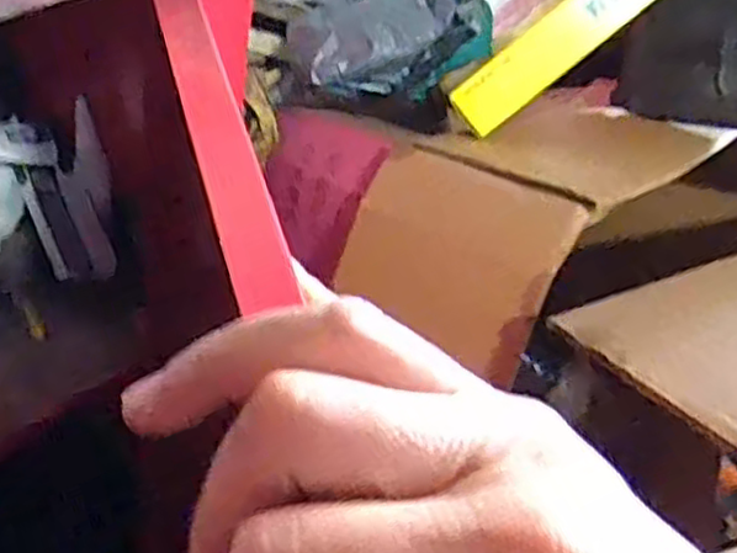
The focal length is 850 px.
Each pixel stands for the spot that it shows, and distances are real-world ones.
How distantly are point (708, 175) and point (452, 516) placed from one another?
0.595m

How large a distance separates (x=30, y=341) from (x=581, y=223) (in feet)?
1.084

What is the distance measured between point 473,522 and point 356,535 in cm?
2.1

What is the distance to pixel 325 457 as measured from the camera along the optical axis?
0.170m

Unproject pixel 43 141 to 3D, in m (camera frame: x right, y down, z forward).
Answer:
(-0.219, -0.091, 0.554)

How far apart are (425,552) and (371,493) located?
1.9 centimetres

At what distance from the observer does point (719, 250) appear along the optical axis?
716 millimetres

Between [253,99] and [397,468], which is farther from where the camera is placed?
[253,99]

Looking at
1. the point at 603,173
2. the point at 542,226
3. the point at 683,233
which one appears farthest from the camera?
the point at 683,233

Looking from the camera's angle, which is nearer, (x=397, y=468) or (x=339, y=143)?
(x=397, y=468)

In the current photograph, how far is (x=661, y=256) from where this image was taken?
75.9 cm

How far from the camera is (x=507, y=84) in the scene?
0.603 meters

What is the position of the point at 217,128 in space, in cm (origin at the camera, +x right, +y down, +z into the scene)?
(-4.7, -4.6, 26.1)

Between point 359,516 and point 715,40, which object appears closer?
point 359,516

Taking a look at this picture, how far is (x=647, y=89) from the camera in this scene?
0.693m

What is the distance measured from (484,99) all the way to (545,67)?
0.046 meters

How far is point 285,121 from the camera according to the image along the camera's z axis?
65.7cm

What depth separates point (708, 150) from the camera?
2.056ft

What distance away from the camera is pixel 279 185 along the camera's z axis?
0.644 m

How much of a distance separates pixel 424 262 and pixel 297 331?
0.375 m

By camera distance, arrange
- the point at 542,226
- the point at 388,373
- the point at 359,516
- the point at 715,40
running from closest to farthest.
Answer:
the point at 359,516 → the point at 388,373 → the point at 542,226 → the point at 715,40

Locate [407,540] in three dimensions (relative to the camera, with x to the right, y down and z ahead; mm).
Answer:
(6, 46, 156)

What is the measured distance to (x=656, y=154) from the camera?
0.617 m
